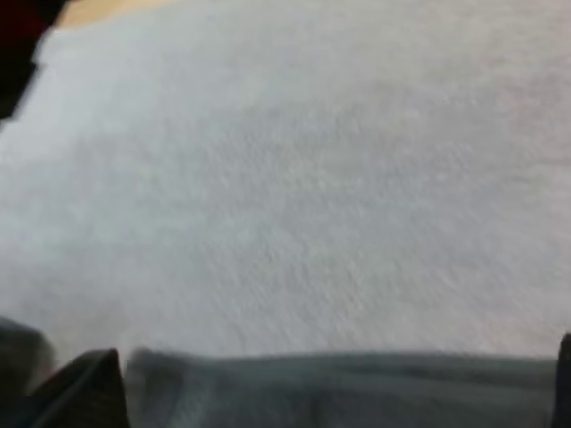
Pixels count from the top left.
lens-to-point at x=406, y=387 distance	31 cm.
the point at x=277, y=59 depth value	48 cm.
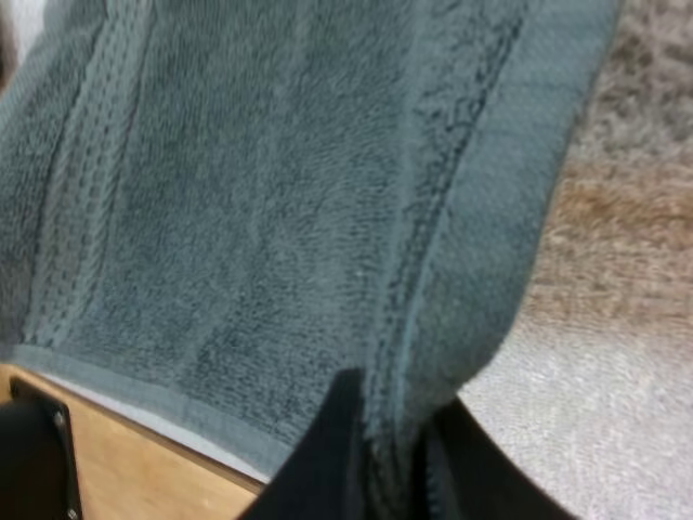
lens-to-point at x=249, y=148 distance	26 cm.
the point at x=8, y=43 depth value	37 cm.
